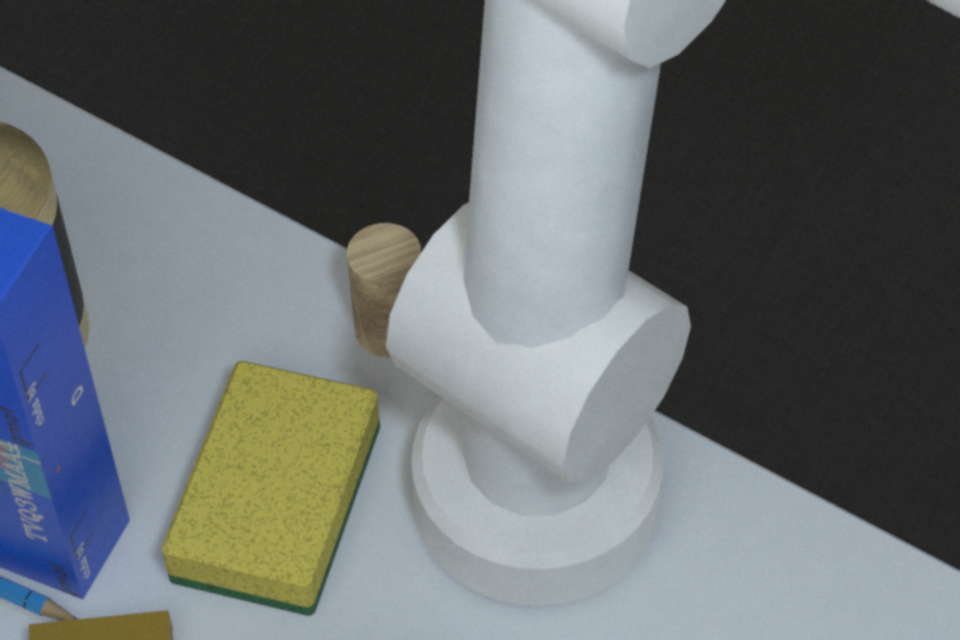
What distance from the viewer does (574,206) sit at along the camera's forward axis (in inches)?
28.33

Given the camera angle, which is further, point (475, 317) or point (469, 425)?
point (469, 425)

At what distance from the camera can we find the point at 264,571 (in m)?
0.852

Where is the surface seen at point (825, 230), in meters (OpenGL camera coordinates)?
(0.284, 0.073, -1.953)

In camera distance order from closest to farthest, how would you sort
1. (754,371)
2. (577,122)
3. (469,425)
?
(577,122) < (469,425) < (754,371)

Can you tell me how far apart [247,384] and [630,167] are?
0.769 feet

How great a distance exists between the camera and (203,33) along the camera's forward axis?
2089mm

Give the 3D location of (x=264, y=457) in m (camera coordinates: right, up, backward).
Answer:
(-0.080, -0.051, -0.879)

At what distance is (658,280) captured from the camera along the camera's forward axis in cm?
192.6

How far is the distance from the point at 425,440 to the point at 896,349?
1071 millimetres

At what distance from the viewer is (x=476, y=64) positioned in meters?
2.063

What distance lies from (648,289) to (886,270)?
46.33 inches

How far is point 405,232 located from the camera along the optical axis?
0.908 metres

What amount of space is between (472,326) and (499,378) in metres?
0.019

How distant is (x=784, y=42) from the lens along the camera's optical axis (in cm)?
207.3

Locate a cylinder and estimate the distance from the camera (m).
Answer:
(378, 279), 0.895 m

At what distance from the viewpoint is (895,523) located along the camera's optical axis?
1792mm

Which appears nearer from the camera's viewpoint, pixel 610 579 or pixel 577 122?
pixel 577 122
